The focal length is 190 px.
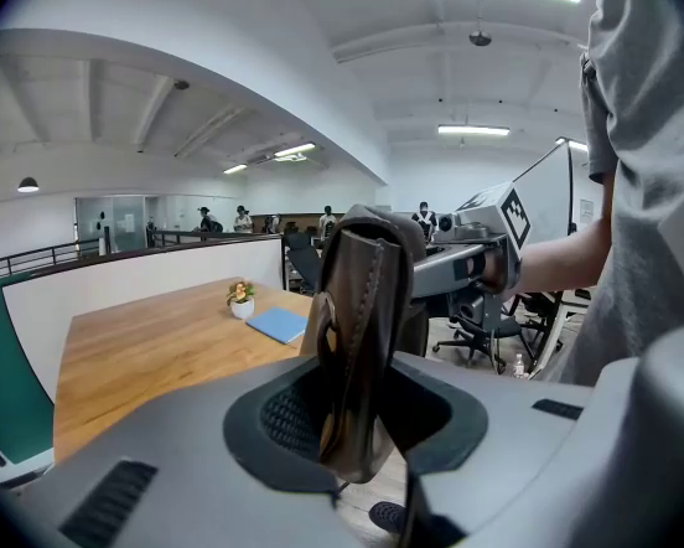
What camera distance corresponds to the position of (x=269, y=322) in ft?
2.151

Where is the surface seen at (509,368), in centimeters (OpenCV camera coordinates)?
(145.0, 87.2, 121.8)

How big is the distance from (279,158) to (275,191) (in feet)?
5.038

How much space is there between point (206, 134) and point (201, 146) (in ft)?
3.397

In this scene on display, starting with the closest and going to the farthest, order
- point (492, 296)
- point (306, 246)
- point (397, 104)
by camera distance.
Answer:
point (492, 296)
point (306, 246)
point (397, 104)

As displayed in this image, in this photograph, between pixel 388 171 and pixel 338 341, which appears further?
pixel 388 171

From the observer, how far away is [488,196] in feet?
0.548

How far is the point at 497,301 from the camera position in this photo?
17.0cm

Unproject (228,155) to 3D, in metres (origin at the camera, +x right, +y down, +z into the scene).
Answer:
(-3.697, -3.719, 4.803)

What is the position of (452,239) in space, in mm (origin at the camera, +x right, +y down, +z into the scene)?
(129, -38, 194)

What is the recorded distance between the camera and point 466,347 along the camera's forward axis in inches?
62.06

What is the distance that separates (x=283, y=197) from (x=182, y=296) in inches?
210.37

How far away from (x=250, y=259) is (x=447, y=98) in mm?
3795

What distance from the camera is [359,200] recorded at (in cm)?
454.7

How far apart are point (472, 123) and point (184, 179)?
7886 mm

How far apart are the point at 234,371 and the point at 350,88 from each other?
3.371 meters

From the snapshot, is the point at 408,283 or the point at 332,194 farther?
the point at 332,194

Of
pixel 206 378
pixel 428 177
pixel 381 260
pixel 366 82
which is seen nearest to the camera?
pixel 381 260

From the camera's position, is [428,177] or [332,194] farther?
[332,194]

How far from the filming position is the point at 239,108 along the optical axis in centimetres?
259.5

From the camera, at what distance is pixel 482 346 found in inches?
53.83

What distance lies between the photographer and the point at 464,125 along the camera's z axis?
2.118 meters

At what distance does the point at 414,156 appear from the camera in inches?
142.89
